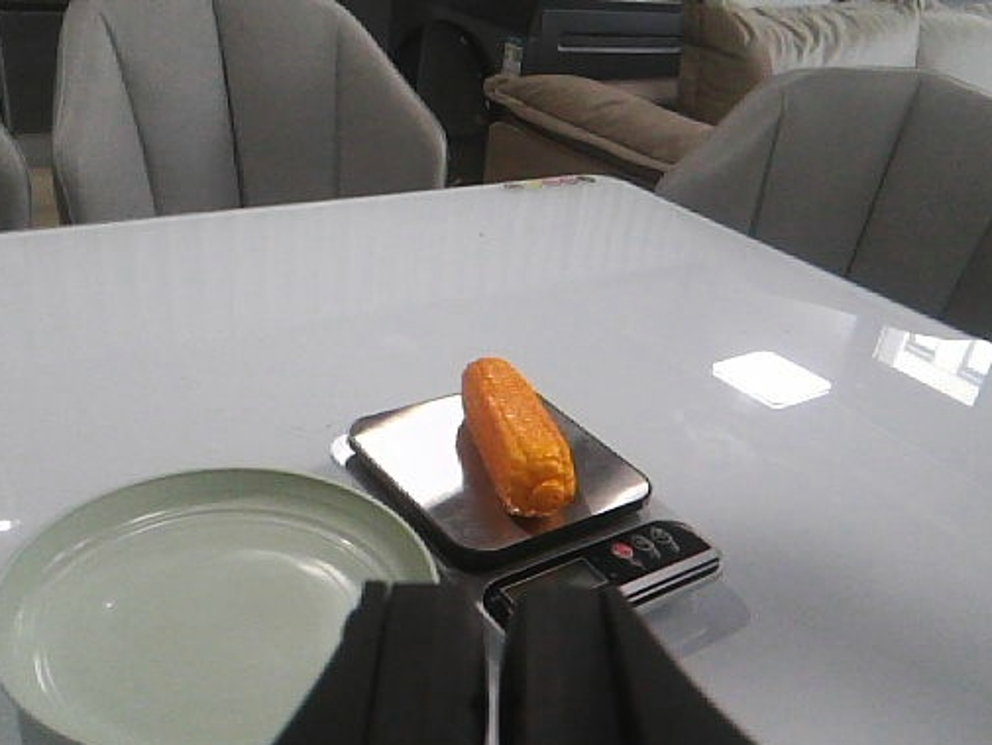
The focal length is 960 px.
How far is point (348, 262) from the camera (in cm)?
87.3
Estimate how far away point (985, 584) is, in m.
0.570
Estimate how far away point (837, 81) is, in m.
1.148
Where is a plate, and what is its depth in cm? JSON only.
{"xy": [165, 624], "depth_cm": 45.0}
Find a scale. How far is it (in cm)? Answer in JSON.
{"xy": [413, 457], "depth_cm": 53.9}
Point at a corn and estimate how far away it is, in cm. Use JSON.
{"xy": [519, 441], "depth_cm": 49.7}
